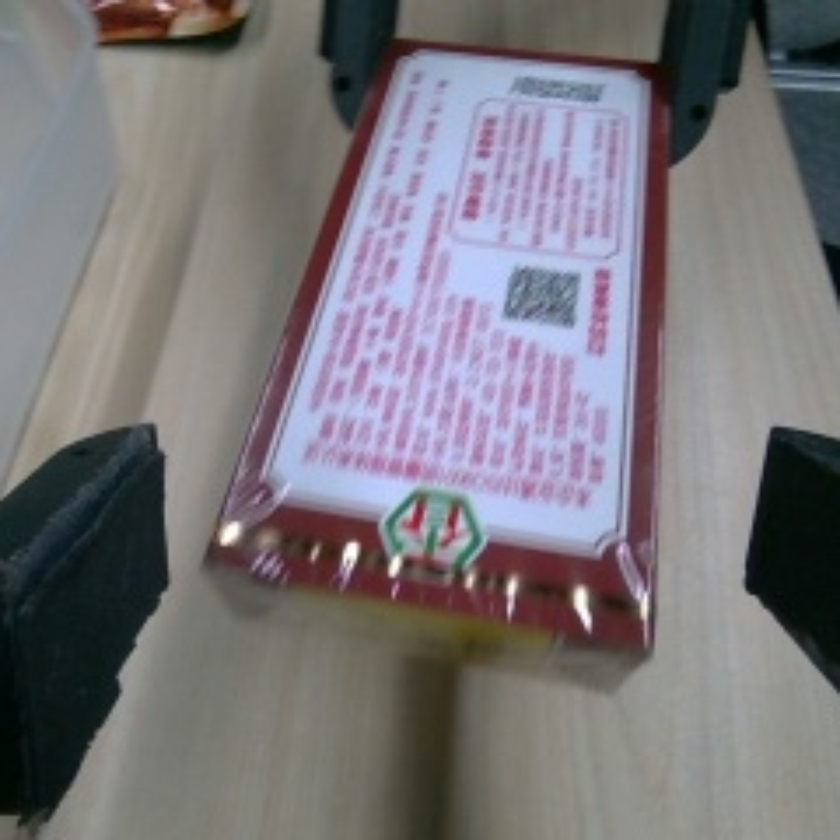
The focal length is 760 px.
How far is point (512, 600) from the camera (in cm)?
10.3
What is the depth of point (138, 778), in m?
0.16
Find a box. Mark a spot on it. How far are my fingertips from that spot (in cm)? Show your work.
Where the fingertips would meet: pixel (456, 470), depth ≈ 11.4 cm
Box: pixel (474, 334), depth ≈ 12.5 cm
Forward = object depth − fingertip depth = 12.5 − 11.4 = 1.1 cm
Right of the fingertips ≈ 0.4 cm
Down from the fingertips ≈ -2.2 cm
Total distance = √(forward² + right² + down²) = √(1.1² + 0.4² + (-2.2)²) = 2.5 cm
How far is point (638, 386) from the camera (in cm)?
11.8
